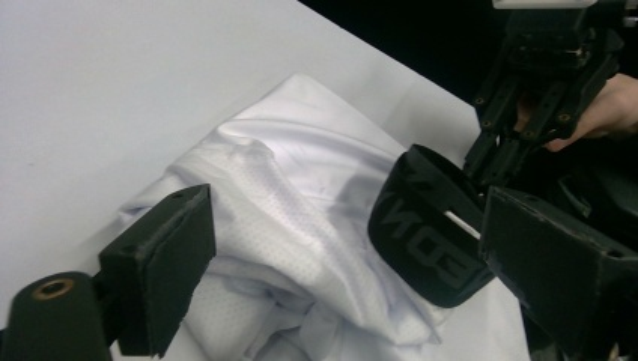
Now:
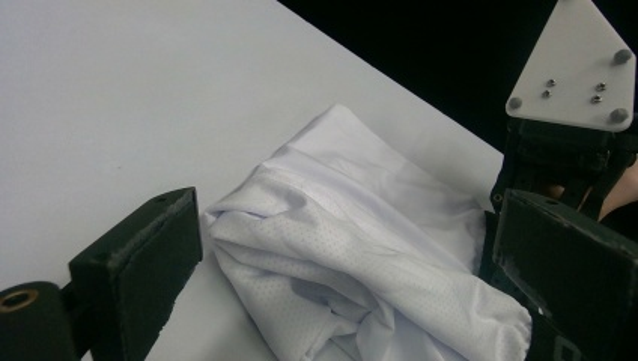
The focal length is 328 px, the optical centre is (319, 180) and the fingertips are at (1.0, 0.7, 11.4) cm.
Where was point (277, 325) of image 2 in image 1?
[209, 327]
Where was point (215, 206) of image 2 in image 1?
[133, 202]
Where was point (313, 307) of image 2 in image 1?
[252, 303]
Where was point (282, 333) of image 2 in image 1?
[214, 335]
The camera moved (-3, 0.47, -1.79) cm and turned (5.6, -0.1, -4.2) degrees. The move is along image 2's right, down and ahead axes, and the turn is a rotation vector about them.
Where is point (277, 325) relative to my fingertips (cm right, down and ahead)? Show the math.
Same point in image 1: (209, 327)
Lens distortion: small
Corrected for the turn = (209, 327) rotated by (-5.6, 0.1, 4.2) degrees = (192, 358)
Disparity in x = 192 − 277 = -85 px
Pixels from centre = 192 − 319 = -127 px
Depth = (focal length × move right − pixels from centre × move ahead) / disparity = (328 × (-3) − (-127) × (-1.79)) / (-85) = (-984 − 227.33) / (-85) = -1211.33 / (-85) = 14.3 cm
Right of the camera = (x − centre x) × depth / focal length = (277 − 319) × 14.3 / 328 = -1.8 cm
Down from the camera = (y − centre y) × depth / focal length = (325 − 180) × 14.3 / 328 = 6.3 cm
From the fingertips = (right, down, depth) − fingertips = (-1.8, 6.3, 14.3) − (1.0, 0.7, 11.4) = (-2.8, 5.6, 2.9) cm
If I closed now, would that point be between the fingertips? no
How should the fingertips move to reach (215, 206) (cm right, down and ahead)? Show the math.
Same point in image 1: (133, 202)
Lens distortion: small
Corrected for the turn = (133, 202) rotated by (-5.6, 0.1, 4.2) degrees = (130, 221)
Disparity in x = 130 − 215 = -85 px
Pixels from centre = 130 − 319 = -189 px
Depth = (focal length × move right − pixels from centre × move ahead) / disparity = (328 × (-3) − (-189) × (-1.79)) / (-85) = (-984 − 338.31) / (-85) = -1322.31 / (-85) = 15.6 cm
Right of the camera = (x − centre x) × depth / focal length = (215 − 319) × 15.6 / 328 = -4.9 cm
Down from the camera = (y − centre y) × depth / focal length = (206 − 180) × 15.6 / 328 = 1.2 cm
From the fingertips = (right, down, depth) − fingertips = (-4.9, 1.2, 15.6) − (1.0, 0.7, 11.4) = (-5.9, 0.5, 4.2) cm
If I closed now, would that point be between the fingertips? no
